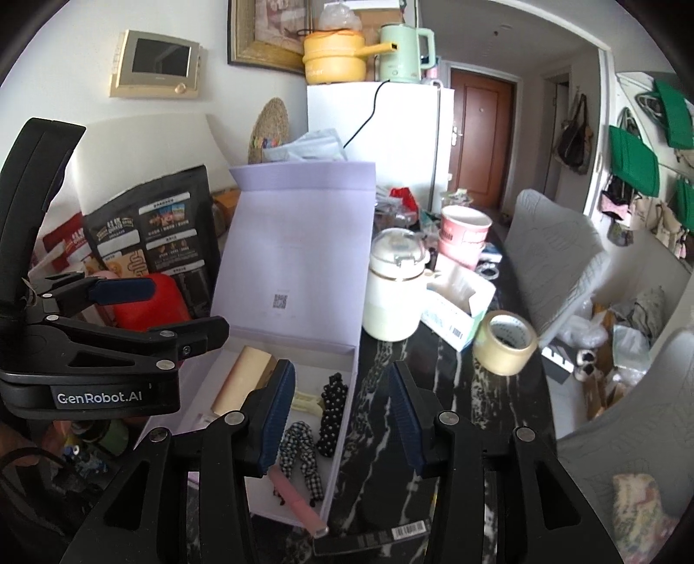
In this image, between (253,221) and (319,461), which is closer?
(319,461)

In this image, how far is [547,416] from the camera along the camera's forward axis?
278 mm

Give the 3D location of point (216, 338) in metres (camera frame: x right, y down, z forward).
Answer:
(-0.069, 0.023, 0.135)

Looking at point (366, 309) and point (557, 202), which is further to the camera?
point (557, 202)

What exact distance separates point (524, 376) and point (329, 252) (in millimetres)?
362

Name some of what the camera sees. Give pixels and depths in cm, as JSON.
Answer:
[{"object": "fridge", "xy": [382, 130], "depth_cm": 75.6}]

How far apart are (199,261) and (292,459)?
11.67 inches

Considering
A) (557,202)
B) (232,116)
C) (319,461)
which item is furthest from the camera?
(557,202)

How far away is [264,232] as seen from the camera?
14.91 inches

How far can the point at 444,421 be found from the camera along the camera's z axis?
0.245 feet

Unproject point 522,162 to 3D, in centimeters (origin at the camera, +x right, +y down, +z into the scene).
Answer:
(220.8, -164.0, 240.2)

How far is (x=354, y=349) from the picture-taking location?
1.096ft

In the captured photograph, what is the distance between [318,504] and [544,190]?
3216 mm

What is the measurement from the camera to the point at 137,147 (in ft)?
1.095

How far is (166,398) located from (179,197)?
337mm

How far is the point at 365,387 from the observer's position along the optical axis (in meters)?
0.350

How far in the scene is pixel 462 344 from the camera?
38.3cm

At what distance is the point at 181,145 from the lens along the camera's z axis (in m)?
0.428
